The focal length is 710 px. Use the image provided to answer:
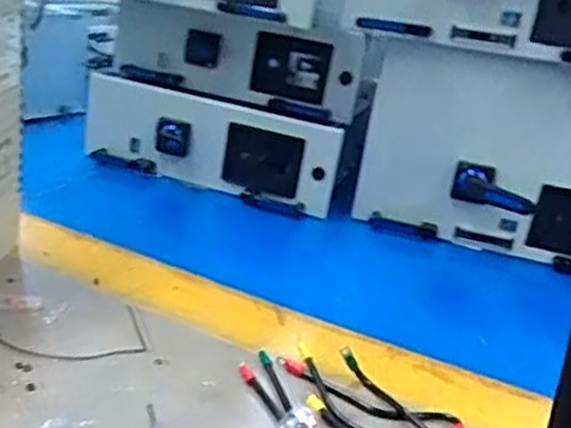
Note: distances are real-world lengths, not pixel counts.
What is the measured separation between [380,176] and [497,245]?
261mm

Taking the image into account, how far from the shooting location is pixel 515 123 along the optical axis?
52.27 inches

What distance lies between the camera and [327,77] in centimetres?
146.0

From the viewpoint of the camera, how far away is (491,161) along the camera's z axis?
1352 mm

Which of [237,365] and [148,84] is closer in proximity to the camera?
[237,365]

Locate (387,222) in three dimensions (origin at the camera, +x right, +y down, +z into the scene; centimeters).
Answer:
(20.1, 1.8, 143.6)

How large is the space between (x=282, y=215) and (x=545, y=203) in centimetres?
50.9

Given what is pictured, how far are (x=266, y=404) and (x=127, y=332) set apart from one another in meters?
0.237

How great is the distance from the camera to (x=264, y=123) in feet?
4.658

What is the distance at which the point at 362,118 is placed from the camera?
155.6 centimetres

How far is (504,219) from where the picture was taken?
1416 mm

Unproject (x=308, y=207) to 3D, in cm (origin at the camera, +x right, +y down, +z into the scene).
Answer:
(4.6, -1.3, 146.6)

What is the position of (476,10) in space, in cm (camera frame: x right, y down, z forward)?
(33.2, -35.6, 129.4)

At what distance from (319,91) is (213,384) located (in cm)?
82.0

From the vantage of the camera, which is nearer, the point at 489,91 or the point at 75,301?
the point at 75,301

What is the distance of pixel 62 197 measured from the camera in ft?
4.377

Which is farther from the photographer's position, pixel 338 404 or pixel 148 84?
pixel 148 84

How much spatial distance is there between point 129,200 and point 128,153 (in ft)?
0.620

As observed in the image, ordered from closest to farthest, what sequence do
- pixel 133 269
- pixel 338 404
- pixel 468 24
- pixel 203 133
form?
1. pixel 338 404
2. pixel 133 269
3. pixel 468 24
4. pixel 203 133

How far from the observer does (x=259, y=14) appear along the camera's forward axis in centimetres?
138.5

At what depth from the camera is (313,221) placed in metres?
1.443

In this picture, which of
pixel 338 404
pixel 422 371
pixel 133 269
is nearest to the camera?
pixel 338 404

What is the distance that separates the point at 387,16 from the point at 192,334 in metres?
0.673
